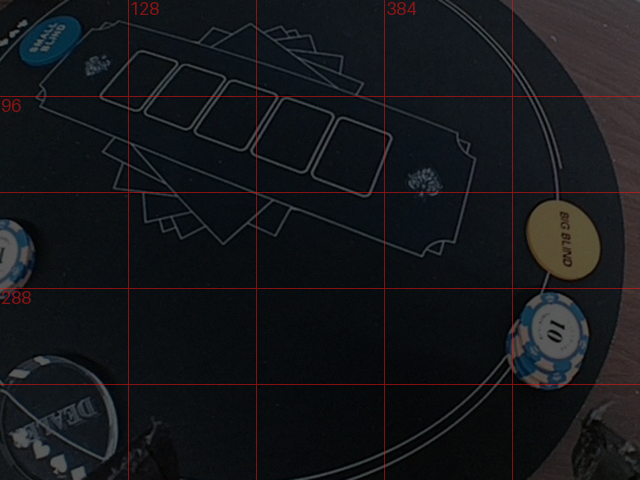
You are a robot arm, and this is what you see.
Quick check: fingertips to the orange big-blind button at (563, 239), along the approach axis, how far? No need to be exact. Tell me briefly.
Roughly 16 cm ahead of the tips.
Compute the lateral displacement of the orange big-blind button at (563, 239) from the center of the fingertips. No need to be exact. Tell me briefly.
From here, 11 cm to the right.
